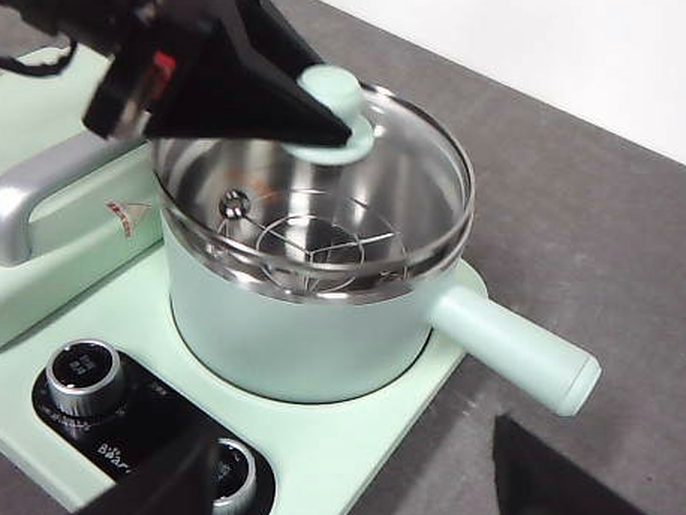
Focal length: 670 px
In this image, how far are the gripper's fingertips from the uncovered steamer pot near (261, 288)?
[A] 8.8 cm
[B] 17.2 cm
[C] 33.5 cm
B
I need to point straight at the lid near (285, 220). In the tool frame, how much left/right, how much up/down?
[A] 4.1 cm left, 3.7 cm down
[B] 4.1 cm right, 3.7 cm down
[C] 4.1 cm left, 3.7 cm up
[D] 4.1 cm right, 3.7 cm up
A
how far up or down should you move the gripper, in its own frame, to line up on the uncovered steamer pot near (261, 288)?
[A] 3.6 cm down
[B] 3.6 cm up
A
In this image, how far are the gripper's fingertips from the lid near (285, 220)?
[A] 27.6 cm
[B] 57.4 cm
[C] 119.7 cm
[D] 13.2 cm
A
